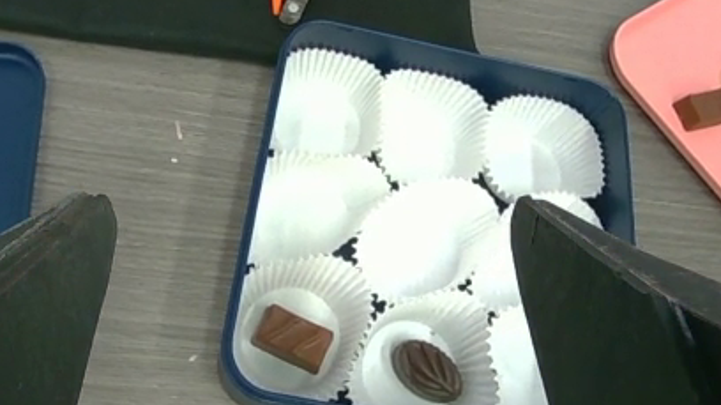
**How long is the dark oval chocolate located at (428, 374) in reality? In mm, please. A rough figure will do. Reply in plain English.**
I make the dark oval chocolate located at (428, 374) about 34 millimetres.

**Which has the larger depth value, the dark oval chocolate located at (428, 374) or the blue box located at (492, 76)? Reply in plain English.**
The blue box is farther.

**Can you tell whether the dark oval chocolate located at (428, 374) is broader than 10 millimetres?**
Yes.

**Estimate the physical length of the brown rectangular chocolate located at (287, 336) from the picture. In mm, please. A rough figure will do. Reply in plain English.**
33 millimetres, roughly.

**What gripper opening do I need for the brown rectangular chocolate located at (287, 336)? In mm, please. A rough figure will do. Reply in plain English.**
Probably around 20 millimetres.

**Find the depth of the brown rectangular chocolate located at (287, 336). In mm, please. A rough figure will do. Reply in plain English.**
I'd say 320 millimetres.

